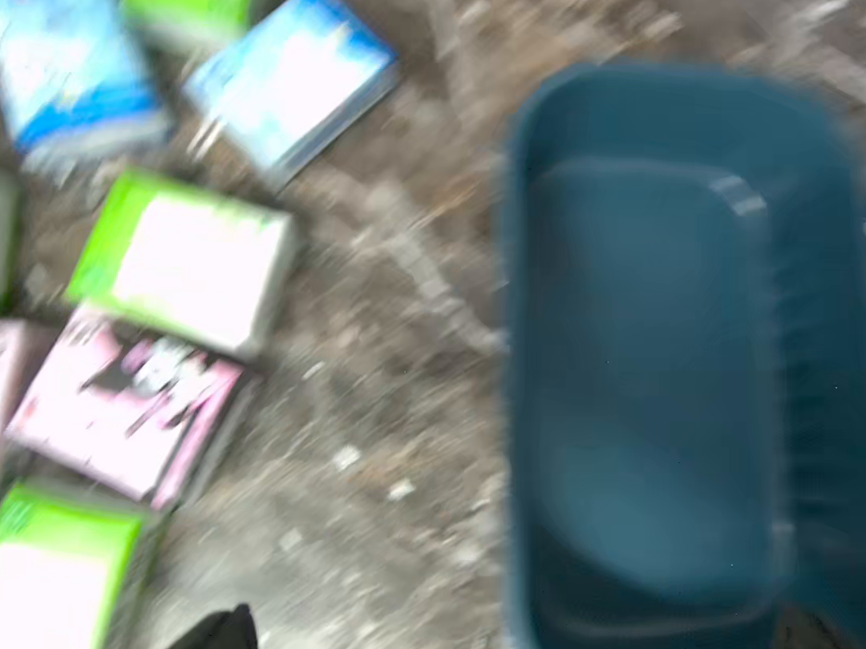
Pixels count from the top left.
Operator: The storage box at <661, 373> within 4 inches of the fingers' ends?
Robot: no
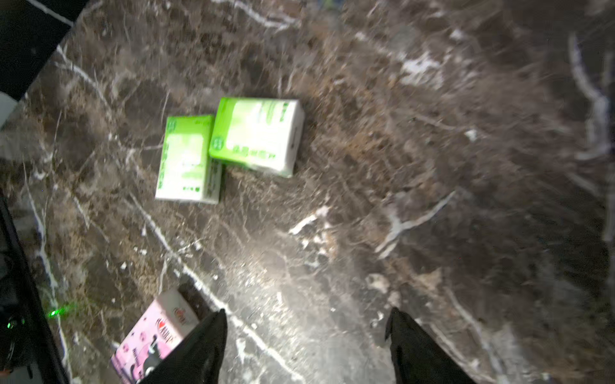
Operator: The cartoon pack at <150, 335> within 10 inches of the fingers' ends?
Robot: yes
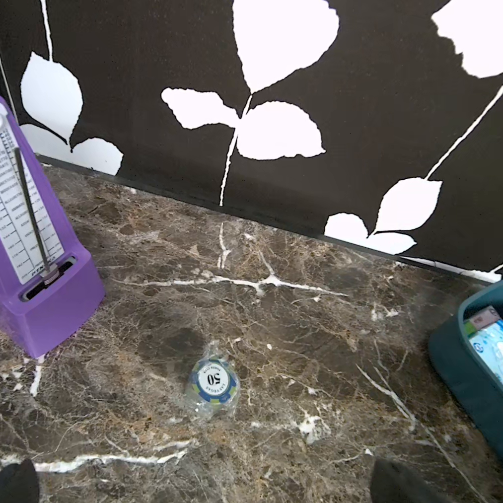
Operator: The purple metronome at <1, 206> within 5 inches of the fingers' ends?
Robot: no
